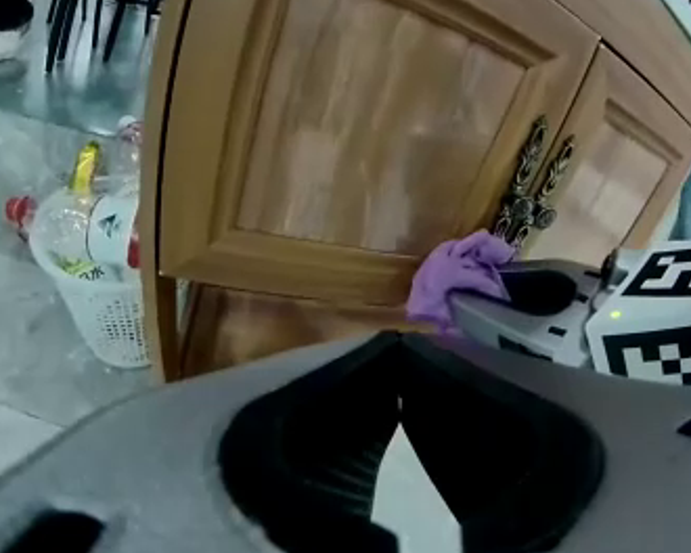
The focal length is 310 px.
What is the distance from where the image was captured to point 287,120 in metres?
0.18

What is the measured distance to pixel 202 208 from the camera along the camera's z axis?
8.19 inches

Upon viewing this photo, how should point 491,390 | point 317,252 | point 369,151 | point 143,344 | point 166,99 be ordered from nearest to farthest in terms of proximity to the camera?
point 491,390 → point 166,99 → point 369,151 → point 317,252 → point 143,344

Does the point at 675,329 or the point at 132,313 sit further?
the point at 132,313

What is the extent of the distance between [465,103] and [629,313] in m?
0.17

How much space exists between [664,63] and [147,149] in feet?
1.46

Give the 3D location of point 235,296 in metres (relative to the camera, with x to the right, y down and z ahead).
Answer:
(-0.199, 0.041, 0.589)

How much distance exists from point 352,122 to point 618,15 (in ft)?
0.78

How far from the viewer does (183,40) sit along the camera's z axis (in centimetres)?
13.6

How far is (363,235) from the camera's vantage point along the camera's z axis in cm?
25.1

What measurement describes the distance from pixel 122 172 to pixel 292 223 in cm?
44.8

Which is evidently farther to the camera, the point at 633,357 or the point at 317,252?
the point at 317,252

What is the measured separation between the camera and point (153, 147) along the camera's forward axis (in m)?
0.17

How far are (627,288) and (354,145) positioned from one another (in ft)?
0.61

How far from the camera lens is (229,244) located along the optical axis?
0.762 feet

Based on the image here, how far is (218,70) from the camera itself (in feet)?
0.49

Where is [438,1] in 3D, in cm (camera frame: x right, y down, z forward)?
(5.2, -16.0, 13.3)

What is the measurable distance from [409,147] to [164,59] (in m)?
0.17

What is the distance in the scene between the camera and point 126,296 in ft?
1.36

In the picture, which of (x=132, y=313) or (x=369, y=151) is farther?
(x=132, y=313)

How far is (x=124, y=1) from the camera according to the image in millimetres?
709

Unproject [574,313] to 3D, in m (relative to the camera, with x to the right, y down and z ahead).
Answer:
(0.143, 0.032, 0.177)

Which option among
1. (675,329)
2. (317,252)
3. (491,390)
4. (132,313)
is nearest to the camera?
(491,390)
